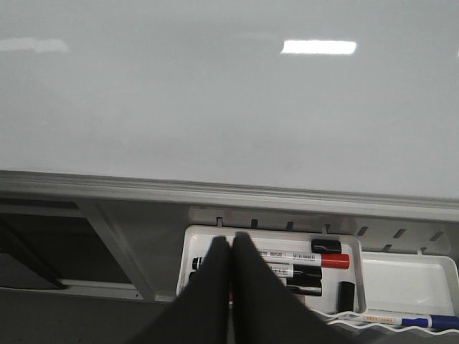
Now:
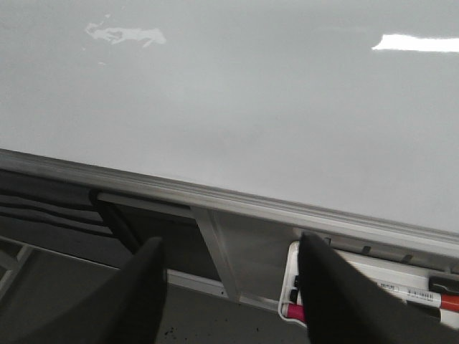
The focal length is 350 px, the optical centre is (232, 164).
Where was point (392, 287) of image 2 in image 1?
[280, 254]
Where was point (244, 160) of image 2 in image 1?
[114, 143]
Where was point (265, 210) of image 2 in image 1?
[142, 191]
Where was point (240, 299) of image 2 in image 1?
[156, 299]
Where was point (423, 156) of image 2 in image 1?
[270, 123]
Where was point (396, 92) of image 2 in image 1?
[239, 67]
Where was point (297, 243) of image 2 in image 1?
[193, 227]
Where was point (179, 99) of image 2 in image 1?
[36, 86]
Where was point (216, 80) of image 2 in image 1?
[72, 64]
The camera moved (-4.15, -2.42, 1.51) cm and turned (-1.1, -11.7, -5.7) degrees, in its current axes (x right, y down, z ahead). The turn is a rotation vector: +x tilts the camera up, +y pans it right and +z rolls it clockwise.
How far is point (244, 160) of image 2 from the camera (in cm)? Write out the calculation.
Same point in image 1: (114, 143)
Lens distortion: small
Corrected for the turn = (114, 143) rotated by (1.1, 11.7, 5.7) degrees = (192, 130)
Shift in x = 192 - 244 = -52 px
Pixels from centre = 192 - 232 = -40 px
Depth = (focal length * move right - pixels from centre * move ahead) / shift = (350 * (-4.15) - (-40) * 1.51) / (-52) = (-1452.5 - (-60.4)) / (-52) = -1392.1 / (-52) = 26.8 cm
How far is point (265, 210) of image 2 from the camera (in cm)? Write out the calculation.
Same point in image 1: (142, 191)
Lens distortion: small
Corrected for the turn = (142, 191) rotated by (1.1, 11.7, 5.7) degrees = (214, 178)
Shift in x = 214 - 265 = -51 px
Pixels from centre = 214 - 232 = -18 px
Depth = (focal length * move right - pixels from centre * move ahead) / shift = (350 * (-4.15) - (-18) * 1.51) / (-51) = (-1452.5 - (-27.18)) / (-51) = -1425.32 / (-51) = 27.9 cm
